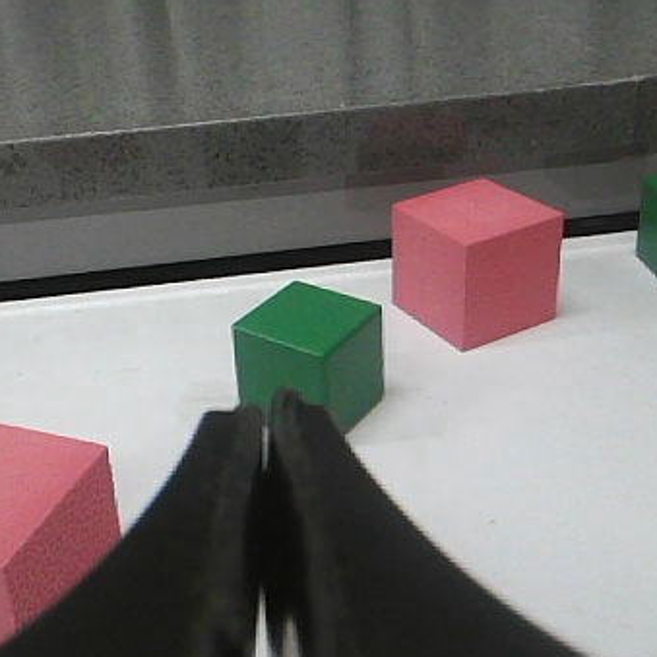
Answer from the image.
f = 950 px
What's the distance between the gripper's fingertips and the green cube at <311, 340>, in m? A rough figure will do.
Looks like 0.28 m.
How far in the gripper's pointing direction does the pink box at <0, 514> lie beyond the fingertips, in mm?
155 mm or so.
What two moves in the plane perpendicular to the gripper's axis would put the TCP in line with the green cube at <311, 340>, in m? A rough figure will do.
Shift 0.02 m to the right and 0.10 m down.
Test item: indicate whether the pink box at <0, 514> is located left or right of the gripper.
That's left.
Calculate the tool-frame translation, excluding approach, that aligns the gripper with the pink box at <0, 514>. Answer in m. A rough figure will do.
To line the gripper up with the pink box at <0, 514> in its own frame, it should move 0.08 m to the left and 0.11 m down.
